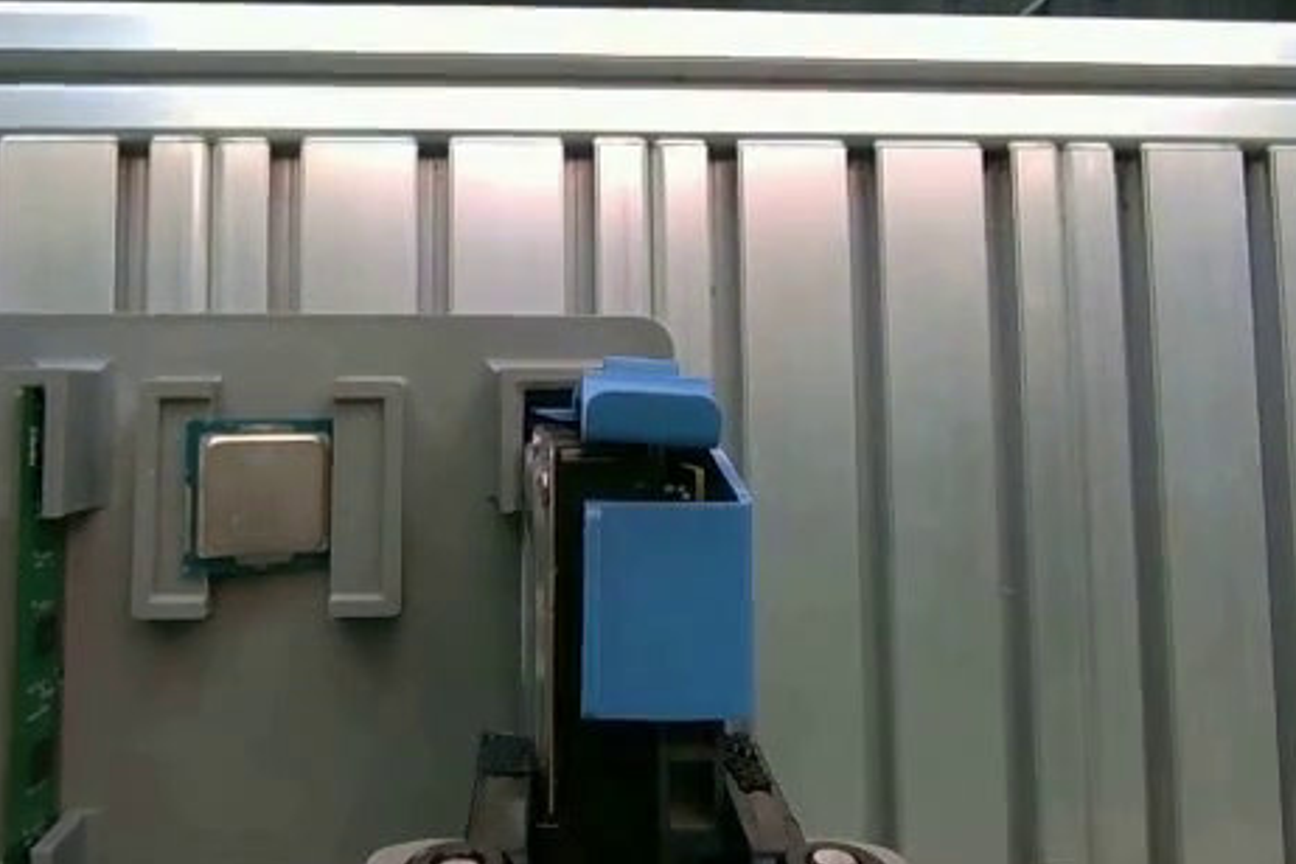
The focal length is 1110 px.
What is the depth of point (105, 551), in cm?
27.6
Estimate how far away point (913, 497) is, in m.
0.30
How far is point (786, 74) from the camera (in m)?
0.31
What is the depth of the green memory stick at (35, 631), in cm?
25.6
